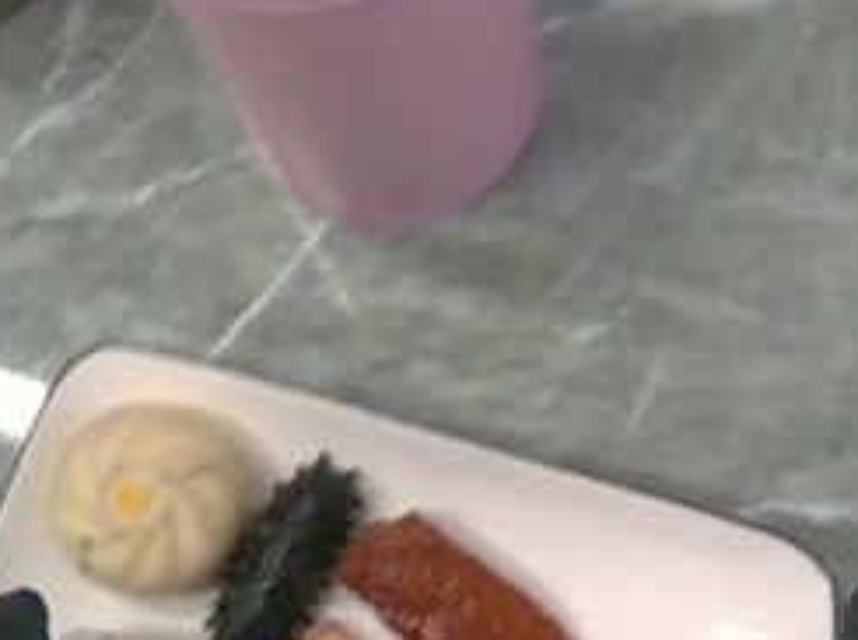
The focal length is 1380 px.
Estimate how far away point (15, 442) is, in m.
0.458
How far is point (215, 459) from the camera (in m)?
0.412
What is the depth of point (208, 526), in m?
0.407
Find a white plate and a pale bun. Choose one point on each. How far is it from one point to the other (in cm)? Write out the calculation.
White plate: at (747, 638), depth ≈ 40.1 cm
Pale bun: at (155, 494), depth ≈ 40.1 cm
Gap in the image plane ≈ 17.7 cm
Depth gap = 40.1 - 40.1 = 0.0 cm
Distance = sqrt(gap in the image plane^2 + depth gap^2) = sqrt(17.7^2 + 0.0^2) = 17.7 cm
